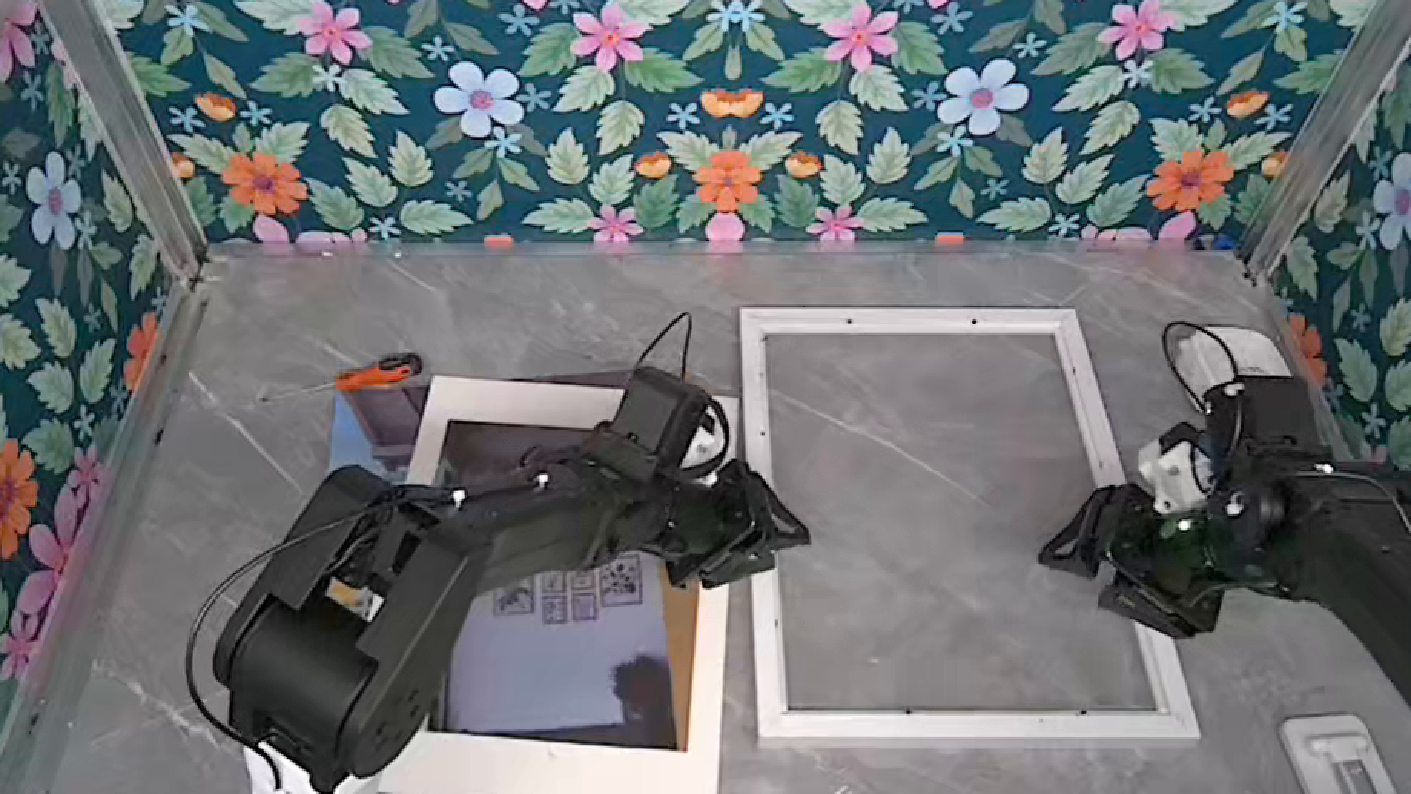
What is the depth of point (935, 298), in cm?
118.3
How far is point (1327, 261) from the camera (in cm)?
115.9
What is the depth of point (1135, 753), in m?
0.881
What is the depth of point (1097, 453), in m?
1.033
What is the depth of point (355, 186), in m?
1.196
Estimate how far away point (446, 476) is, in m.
1.040
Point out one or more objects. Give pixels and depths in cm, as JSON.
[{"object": "orange handled screwdriver", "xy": [392, 367], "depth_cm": 109.8}]
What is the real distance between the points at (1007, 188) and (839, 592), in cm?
49.4
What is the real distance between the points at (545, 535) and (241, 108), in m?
0.671
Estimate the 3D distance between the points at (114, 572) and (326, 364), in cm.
27.0
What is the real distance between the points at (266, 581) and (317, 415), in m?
0.558
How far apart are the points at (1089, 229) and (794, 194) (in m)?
0.337
